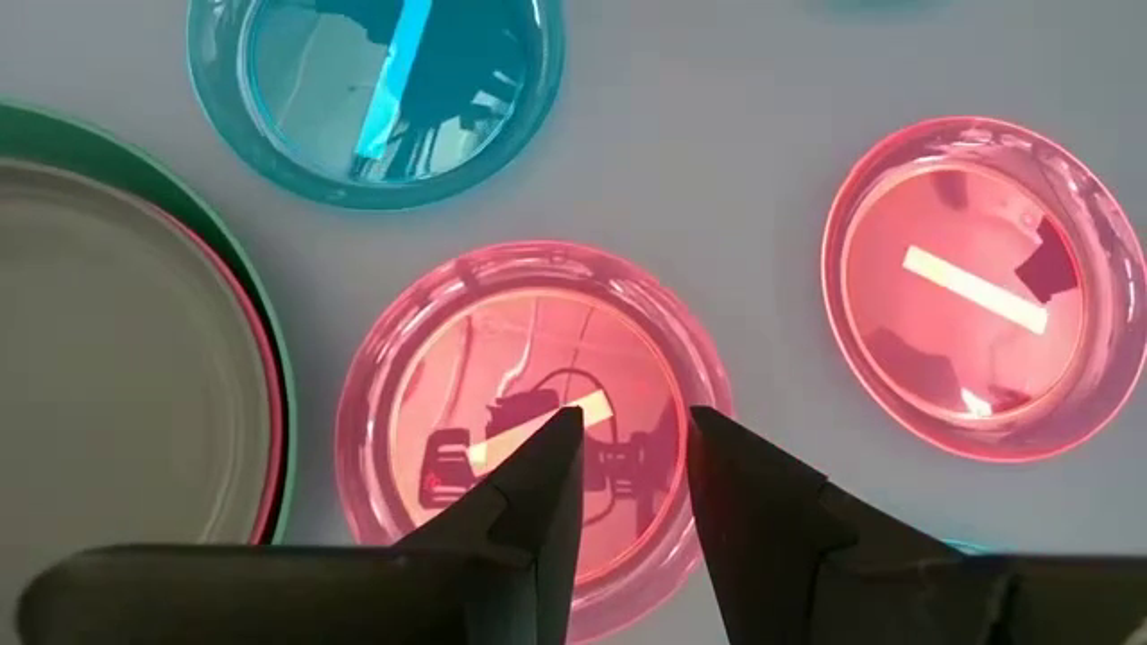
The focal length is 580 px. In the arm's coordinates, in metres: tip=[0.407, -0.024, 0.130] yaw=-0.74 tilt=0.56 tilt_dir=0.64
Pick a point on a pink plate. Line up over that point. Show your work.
Pink plate: at (278, 430)
Going straight down, the gripper lands at: (569, 437)
Gap right in the image: about -0.103 m
Gap up in the image: about 0.003 m
Image right, in the arm's axes = (cos(yaw), sin(yaw)) = (cos(-0.74), sin(-0.74)) = (0.738, -0.674)
Image up, in the arm's axes = (-sin(yaw), cos(yaw)) = (0.674, 0.738)
Move = gap right * image right + gap up * image up = -0.103 * (0.738, -0.674) + 0.003 * (0.674, 0.738) = (-0.074, 0.072) m
New position = tip + move = (0.407, -0.024) + (-0.074, 0.072) = (0.333, 0.048) m
Distance to move = sqrt((-0.074)^2 + 0.072^2) = 0.103 m
Lined up to begin with (within 0.02 m)? 0.103 >= 0.02, so no
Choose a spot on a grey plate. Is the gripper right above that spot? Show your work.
Grey plate: at (108, 350)
Going straight down, the gripper lands at: (569, 437)
Gap right in the image: about -0.162 m
Gap up in the image: about 0.031 m
Image right, in the arm's axes = (cos(yaw), sin(yaw)) = (cos(-0.74), sin(-0.74)) = (0.738, -0.674)
Image up, in the arm's axes = (-sin(yaw), cos(yaw)) = (0.674, 0.738)
Move = gap right * image right + gap up * image up = -0.162 * (0.738, -0.674) + 0.031 * (0.674, 0.738) = (-0.099, 0.132) m
New position = tip + move = (0.407, -0.024) + (-0.099, 0.132) = (0.308, 0.108) m
Distance to move = sqrt((-0.099)^2 + 0.132^2) = 0.165 m
Lined up (within 0.02 m)? 0.165 >= 0.02, so no
